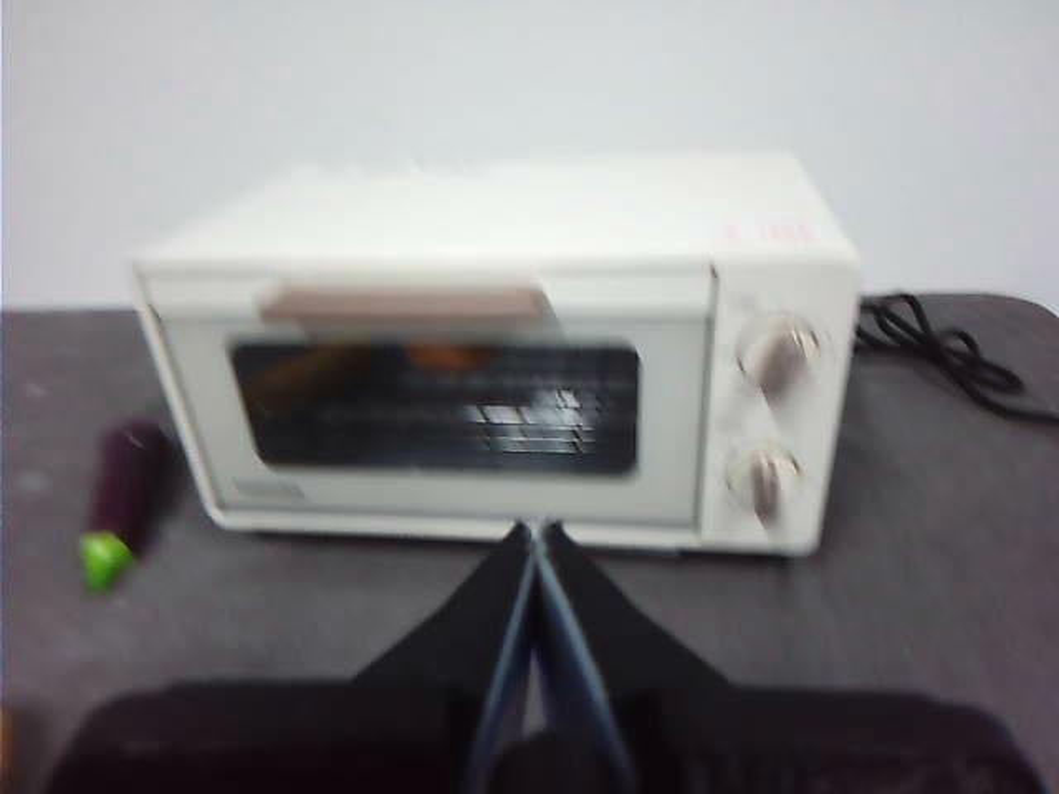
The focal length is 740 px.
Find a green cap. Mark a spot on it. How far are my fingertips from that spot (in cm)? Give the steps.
Where the fingertips would meet: at (542, 538), depth ≈ 13.4 cm
Green cap: at (105, 553), depth ≈ 45.0 cm
Ahead = object depth - fingertip depth = 45.0 - 13.4 = 31.6 cm
Right of the fingertips ≈ -26.3 cm
Down from the fingertips ≈ 7.0 cm
Total distance = sqrt(ahead^2 + right^2 + down^2) = sqrt(31.6^2 + (-26.3)^2 + 7.0^2) = 41.7 cm
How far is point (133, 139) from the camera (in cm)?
76.2
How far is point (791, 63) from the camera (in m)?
0.682
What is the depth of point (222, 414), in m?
0.427
